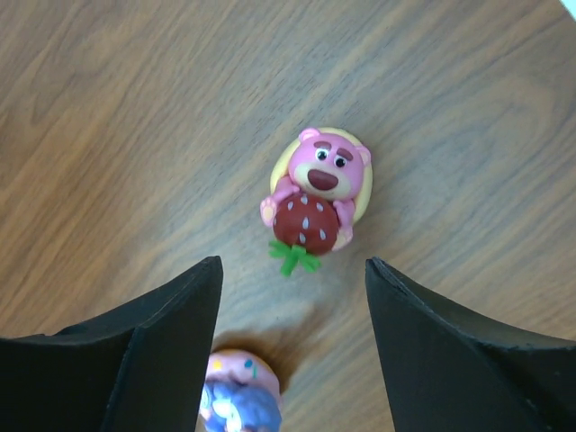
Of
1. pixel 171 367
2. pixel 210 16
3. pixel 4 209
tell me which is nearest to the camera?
pixel 171 367

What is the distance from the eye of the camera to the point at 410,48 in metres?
0.176

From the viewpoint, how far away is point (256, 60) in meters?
0.188

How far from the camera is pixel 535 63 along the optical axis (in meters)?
0.169

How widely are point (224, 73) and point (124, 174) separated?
8.8 centimetres

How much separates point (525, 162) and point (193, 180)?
0.183m

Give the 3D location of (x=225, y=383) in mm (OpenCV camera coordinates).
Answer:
(-42, 98, 212)

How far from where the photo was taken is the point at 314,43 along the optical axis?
0.182m

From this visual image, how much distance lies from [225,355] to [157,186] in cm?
11.4

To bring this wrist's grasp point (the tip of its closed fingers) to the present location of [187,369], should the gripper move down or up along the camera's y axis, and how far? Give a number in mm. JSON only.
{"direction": "down", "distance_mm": 26}

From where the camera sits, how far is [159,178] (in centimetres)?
21.4

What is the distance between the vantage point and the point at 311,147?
0.538 feet

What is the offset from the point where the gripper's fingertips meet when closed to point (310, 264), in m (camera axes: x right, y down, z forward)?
(0.008, 0.001, 0.009)

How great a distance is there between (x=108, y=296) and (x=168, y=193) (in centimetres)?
9.0

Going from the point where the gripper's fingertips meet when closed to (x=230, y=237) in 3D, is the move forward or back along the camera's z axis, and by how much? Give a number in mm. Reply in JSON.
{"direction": "forward", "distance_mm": 68}

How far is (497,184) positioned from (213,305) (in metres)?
0.156

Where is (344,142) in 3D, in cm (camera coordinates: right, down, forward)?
(2.3, -3.6, 16.4)

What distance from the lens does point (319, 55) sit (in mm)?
183

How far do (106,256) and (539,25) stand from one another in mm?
276

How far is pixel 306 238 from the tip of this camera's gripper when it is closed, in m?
0.013

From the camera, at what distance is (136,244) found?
229mm

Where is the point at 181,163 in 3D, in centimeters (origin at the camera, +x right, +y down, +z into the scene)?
(-6.8, -3.5, 21.0)

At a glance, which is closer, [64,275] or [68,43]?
[68,43]

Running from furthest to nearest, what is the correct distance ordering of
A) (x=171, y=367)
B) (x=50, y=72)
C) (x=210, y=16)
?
1. (x=50, y=72)
2. (x=210, y=16)
3. (x=171, y=367)

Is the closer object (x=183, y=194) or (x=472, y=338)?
(x=472, y=338)

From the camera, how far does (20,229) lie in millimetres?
240

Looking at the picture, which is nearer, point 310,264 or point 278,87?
point 310,264
